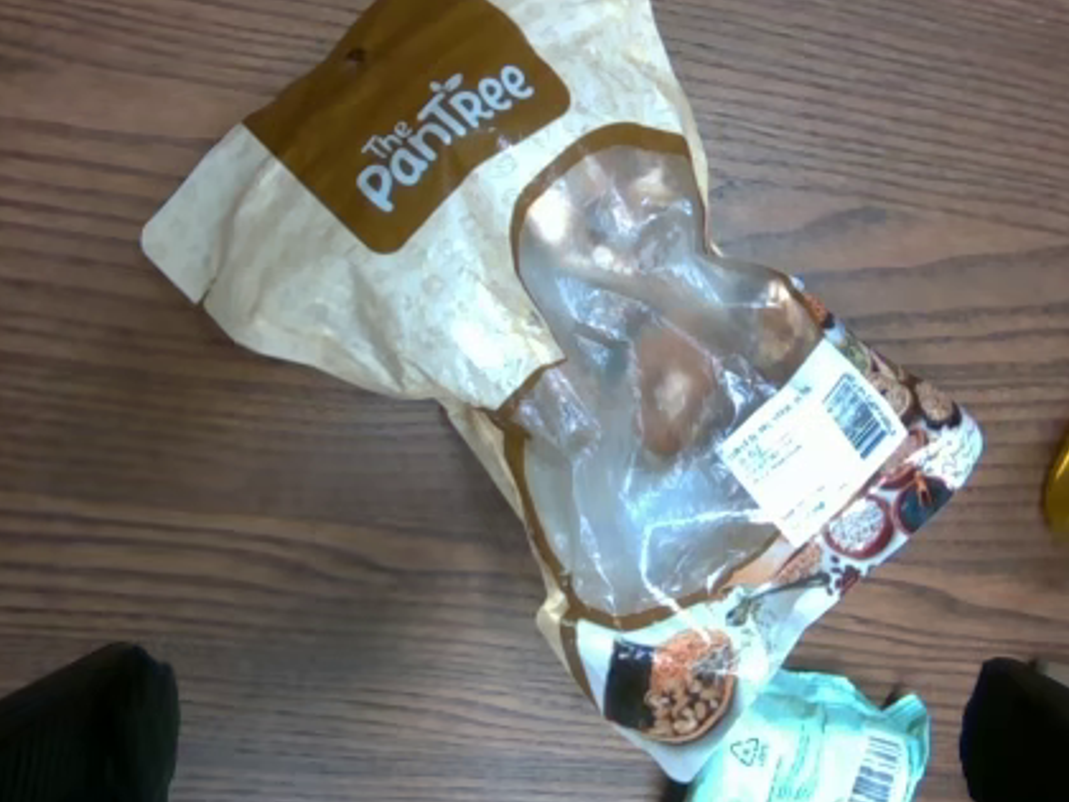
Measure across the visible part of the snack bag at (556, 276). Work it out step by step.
Actual size ≈ 21.0 cm
Endpoints: (333, 52), (856, 577)
Size in the image = √((856 - 333)² + (577 - 52)²) = 741 px
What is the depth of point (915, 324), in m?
0.279
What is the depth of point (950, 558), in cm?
28.8
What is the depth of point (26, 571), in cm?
23.7
